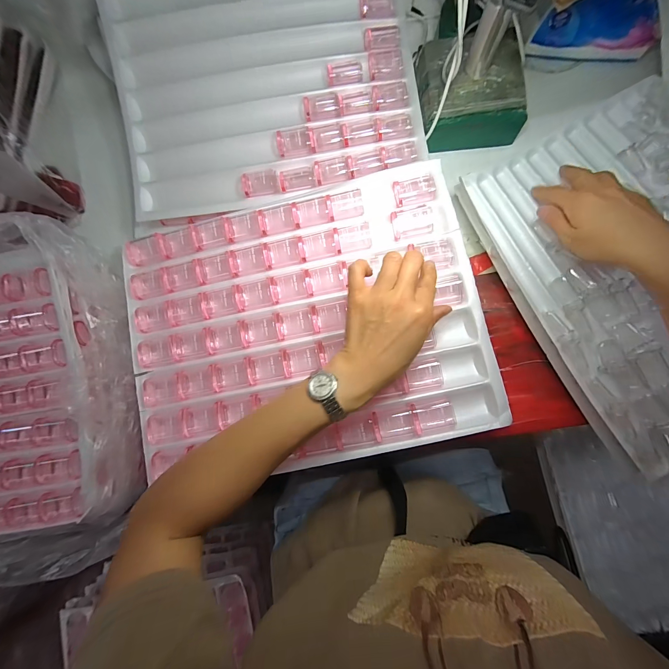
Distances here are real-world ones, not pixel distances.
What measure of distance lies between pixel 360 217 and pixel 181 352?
0.844ft

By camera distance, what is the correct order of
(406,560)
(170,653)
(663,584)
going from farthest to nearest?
1. (663,584)
2. (406,560)
3. (170,653)

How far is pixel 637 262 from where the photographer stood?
265 millimetres

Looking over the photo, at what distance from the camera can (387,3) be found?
1.283 feet

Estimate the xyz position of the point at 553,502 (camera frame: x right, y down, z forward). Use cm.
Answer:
(47.1, 36.1, 64.7)

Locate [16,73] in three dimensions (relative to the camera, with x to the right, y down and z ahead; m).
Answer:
(-0.452, -0.371, 0.428)

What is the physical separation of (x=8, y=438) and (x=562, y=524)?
940 mm

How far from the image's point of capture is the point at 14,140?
40.8 cm

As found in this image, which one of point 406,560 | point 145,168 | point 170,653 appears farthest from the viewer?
point 145,168

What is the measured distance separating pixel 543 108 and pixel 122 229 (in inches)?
28.43

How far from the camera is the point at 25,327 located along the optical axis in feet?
1.131

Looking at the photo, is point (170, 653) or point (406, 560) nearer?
point (170, 653)

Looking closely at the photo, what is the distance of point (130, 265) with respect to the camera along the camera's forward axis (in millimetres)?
363

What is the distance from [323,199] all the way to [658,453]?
44.0 cm

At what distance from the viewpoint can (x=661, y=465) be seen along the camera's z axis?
1.004 ft

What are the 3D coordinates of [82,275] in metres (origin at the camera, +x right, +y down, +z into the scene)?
(-0.294, -0.069, 0.350)

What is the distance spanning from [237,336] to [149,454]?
162mm

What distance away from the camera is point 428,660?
19.1 cm

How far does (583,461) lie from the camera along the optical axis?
2.001ft

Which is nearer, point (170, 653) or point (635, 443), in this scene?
point (170, 653)

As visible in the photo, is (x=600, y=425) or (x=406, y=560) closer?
(x=406, y=560)

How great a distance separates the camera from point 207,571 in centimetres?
55.0

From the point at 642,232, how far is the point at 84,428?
22.86 inches
